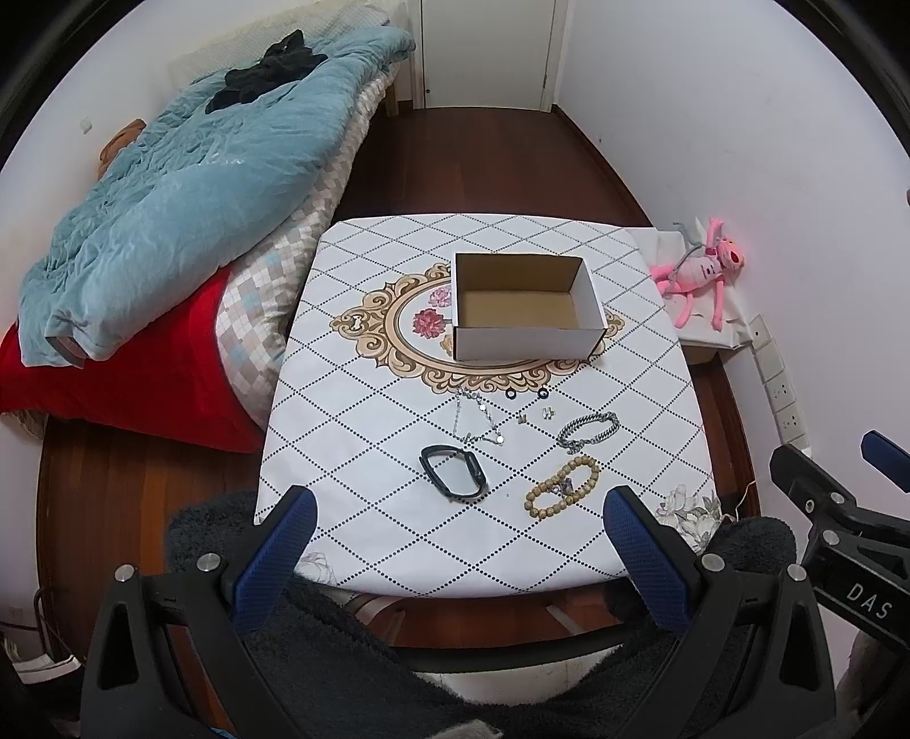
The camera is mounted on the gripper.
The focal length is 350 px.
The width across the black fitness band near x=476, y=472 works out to 54 millimetres.
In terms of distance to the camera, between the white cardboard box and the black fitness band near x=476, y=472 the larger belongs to the white cardboard box.
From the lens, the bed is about 425 millimetres away.
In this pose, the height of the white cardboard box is 66 millimetres.
